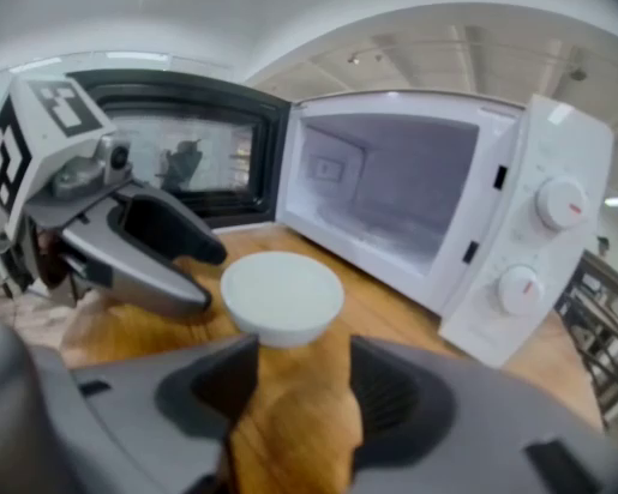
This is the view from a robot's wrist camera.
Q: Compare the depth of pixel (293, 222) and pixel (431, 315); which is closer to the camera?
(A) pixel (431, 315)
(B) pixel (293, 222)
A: A
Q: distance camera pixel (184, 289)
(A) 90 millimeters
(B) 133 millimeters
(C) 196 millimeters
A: A
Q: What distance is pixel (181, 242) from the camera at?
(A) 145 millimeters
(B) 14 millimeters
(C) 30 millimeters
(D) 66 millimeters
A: A
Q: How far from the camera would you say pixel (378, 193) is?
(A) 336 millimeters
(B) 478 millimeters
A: B
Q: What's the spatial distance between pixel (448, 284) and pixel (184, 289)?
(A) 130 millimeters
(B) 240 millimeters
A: B
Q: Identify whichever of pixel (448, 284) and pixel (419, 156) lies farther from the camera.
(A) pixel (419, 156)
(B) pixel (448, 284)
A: A
